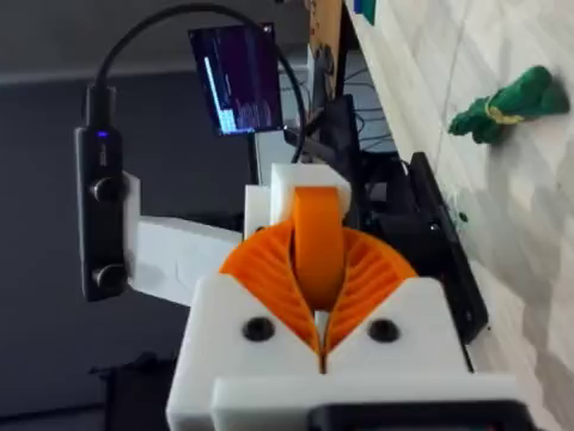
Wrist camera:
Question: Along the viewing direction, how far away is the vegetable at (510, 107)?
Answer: 0.253 meters

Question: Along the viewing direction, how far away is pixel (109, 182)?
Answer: 0.328 meters

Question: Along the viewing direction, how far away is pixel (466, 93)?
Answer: 0.362 meters

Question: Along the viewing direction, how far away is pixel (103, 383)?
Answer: 2.240 meters

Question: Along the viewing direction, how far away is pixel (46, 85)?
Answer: 2.992 meters

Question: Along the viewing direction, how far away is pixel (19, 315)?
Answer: 2.386 meters

